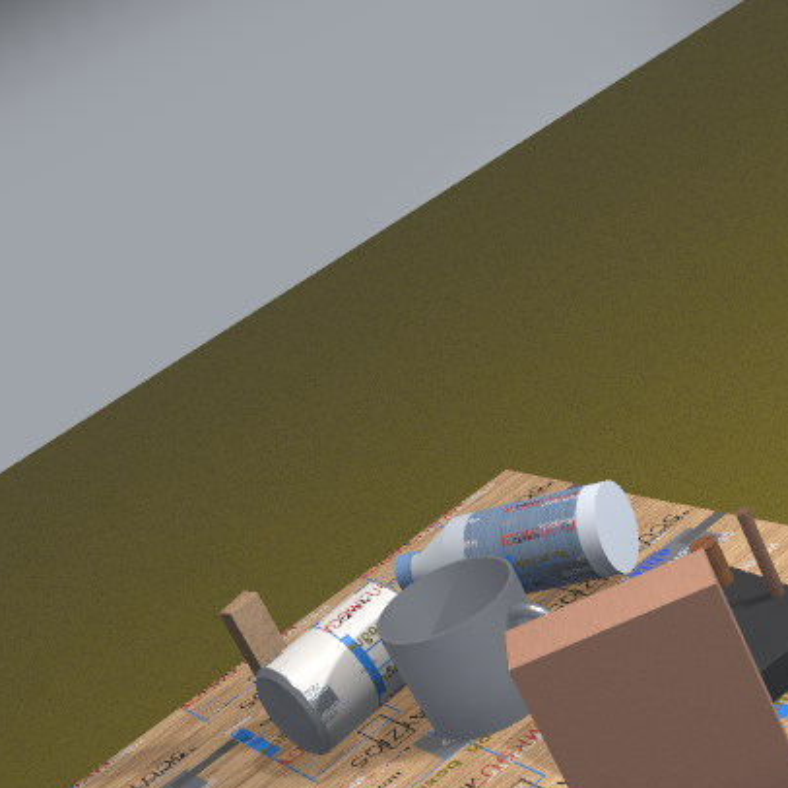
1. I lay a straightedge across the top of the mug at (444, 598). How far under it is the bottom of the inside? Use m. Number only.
0.08
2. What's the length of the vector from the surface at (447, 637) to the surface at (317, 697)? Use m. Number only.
0.12
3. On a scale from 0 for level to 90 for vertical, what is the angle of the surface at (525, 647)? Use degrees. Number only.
0
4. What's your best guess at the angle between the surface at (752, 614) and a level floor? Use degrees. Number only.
0
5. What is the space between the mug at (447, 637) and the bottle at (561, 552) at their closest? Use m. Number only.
0.06
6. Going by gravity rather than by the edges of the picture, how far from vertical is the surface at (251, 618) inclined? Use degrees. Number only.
0
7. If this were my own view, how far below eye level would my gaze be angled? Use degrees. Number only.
18
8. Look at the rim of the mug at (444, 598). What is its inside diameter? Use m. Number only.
0.09
